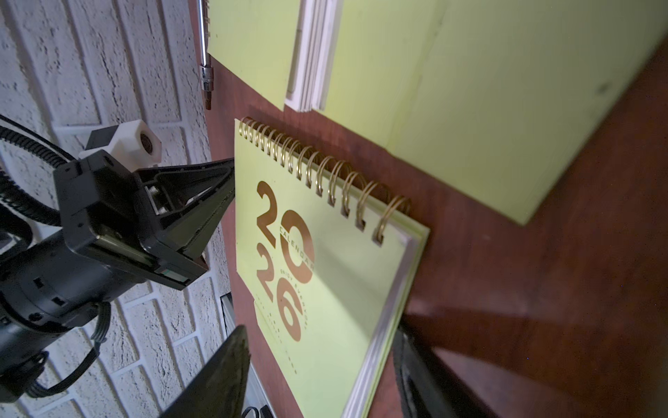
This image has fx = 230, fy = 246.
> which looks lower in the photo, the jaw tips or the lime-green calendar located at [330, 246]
The jaw tips are lower in the photo.
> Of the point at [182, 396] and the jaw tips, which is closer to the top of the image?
The jaw tips are closer to the top edge than the point at [182, 396].
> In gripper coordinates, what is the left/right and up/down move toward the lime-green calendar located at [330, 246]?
Move 3 millimetres to the right and 24 millimetres up.
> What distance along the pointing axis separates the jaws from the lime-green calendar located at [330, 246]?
Estimated 26 millimetres.
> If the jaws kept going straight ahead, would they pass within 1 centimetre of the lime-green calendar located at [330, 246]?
no
